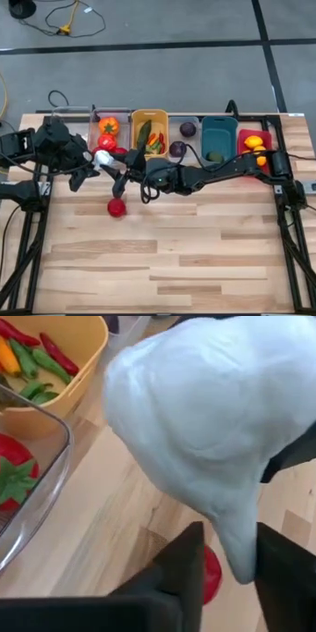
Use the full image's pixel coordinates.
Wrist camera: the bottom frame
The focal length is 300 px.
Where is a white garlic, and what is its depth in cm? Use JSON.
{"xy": [215, 417], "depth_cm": 7.3}
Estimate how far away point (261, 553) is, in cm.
8.9
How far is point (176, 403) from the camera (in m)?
0.073
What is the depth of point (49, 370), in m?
0.349
